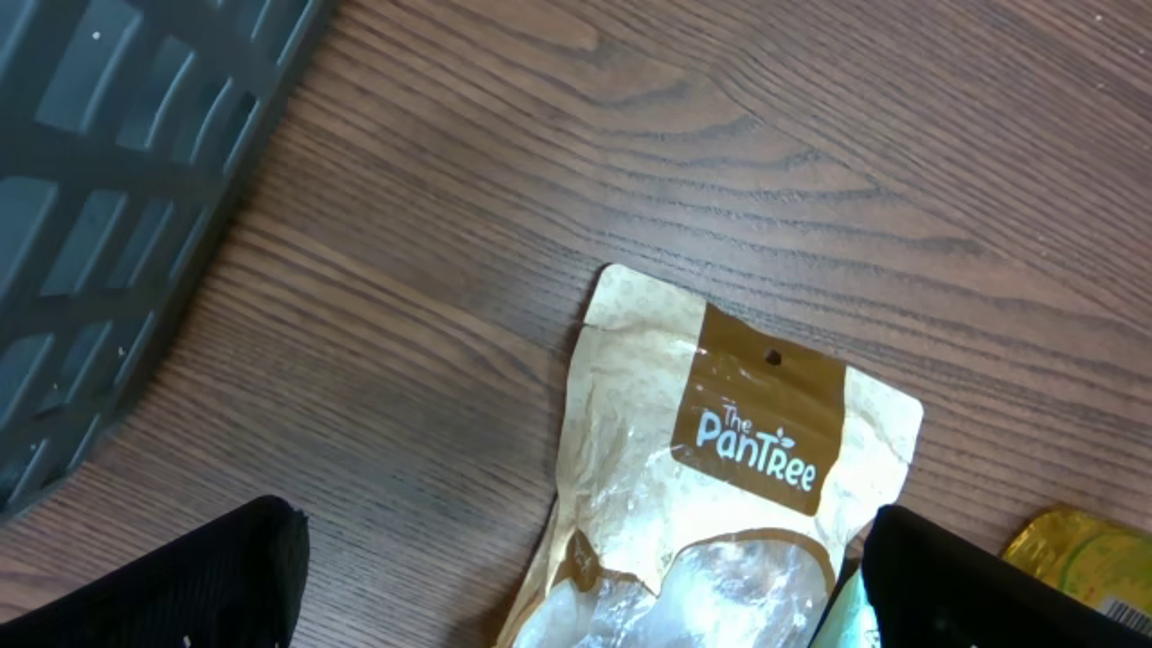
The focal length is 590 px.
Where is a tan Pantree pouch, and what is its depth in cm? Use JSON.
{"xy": [738, 441], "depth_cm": 21.4}
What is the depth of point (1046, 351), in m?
0.258
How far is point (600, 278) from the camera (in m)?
0.232
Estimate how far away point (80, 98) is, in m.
0.122
